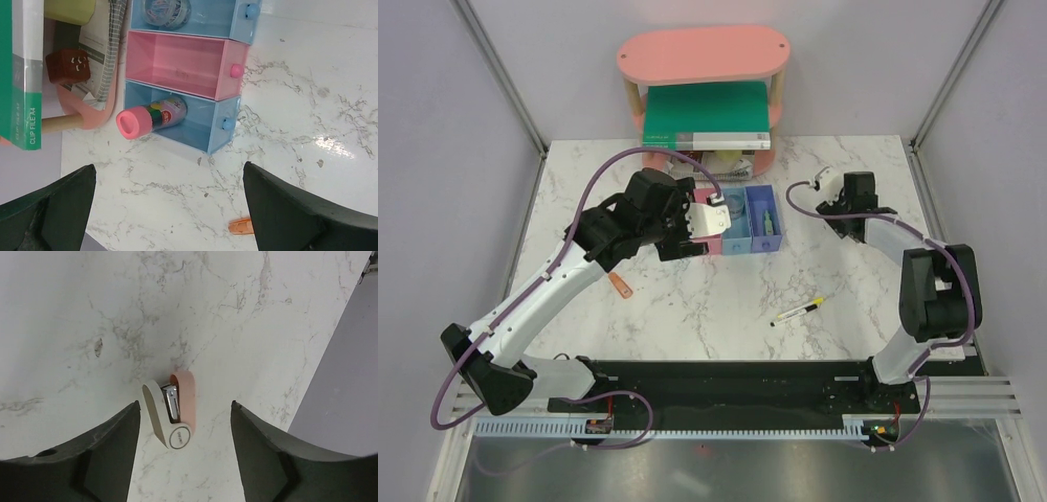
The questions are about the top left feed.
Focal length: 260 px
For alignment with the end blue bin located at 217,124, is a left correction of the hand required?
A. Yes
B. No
B

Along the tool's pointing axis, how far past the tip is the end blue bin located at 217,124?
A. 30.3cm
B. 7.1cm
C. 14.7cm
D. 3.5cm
C

